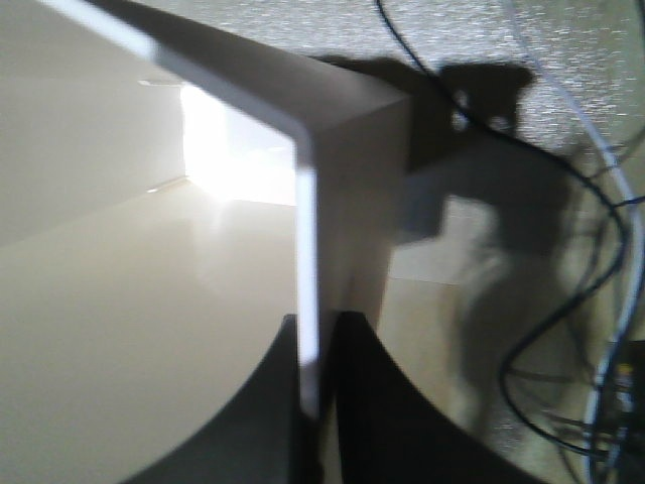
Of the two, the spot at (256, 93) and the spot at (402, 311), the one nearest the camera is the spot at (256, 93).
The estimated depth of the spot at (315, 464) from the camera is 97 mm.
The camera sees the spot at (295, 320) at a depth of 122 mm.
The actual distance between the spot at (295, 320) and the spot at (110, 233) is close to 369 mm.
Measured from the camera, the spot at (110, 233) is 443 mm away.
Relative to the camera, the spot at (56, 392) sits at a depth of 251 mm.
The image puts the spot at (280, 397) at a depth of 86 mm.
